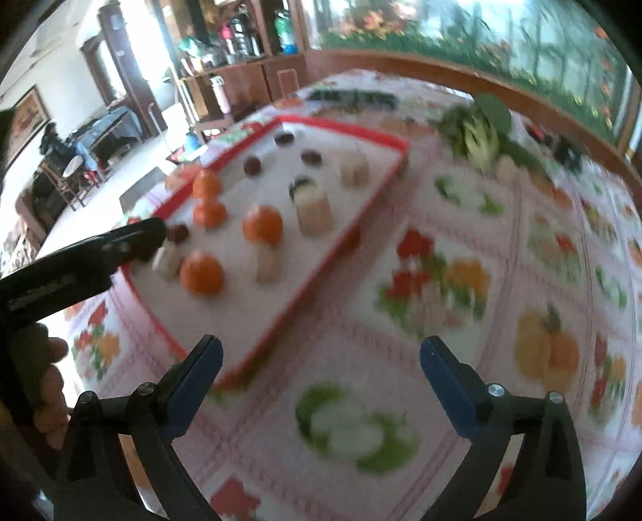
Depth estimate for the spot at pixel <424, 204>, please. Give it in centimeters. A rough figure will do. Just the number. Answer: 22
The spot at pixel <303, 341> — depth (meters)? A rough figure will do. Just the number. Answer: 0.17
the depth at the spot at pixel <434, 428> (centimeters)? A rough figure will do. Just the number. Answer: 12
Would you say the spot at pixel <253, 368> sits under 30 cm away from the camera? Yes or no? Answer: yes
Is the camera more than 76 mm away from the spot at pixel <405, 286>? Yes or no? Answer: yes
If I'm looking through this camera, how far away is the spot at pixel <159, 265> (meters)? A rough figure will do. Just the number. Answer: 0.19
